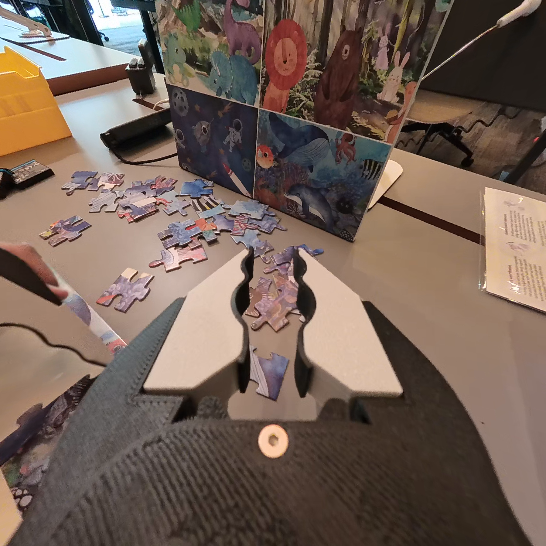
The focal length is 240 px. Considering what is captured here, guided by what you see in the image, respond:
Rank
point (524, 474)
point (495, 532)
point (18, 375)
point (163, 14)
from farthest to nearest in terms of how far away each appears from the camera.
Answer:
point (163, 14) → point (18, 375) → point (524, 474) → point (495, 532)

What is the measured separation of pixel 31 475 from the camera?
160 mm

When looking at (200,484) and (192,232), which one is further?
(192,232)

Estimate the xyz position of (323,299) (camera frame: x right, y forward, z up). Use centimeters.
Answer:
(2.0, 9.4, -1.0)

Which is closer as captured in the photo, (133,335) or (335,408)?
(335,408)

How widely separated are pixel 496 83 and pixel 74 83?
0.872 m

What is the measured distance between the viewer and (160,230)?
1.009 feet

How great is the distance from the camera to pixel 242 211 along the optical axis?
32.7cm

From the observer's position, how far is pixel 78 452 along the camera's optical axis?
0.052 meters

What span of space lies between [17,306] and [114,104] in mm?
615

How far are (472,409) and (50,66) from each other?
1.105m

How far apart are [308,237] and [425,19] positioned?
7.78 inches

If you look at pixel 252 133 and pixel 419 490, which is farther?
pixel 252 133

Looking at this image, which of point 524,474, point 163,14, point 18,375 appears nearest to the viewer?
point 524,474

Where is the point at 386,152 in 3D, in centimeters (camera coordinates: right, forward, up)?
(10.5, 22.4, 11.2)

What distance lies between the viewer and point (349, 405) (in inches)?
2.52

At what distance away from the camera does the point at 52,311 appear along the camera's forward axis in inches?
6.51

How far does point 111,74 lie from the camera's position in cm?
66.8

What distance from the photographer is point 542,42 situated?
17.3 cm

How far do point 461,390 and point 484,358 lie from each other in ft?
0.133

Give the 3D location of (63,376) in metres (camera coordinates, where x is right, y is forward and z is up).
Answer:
(-0.167, 0.198, -0.083)

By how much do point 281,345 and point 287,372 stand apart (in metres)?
0.023

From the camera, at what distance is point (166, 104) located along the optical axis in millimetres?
569
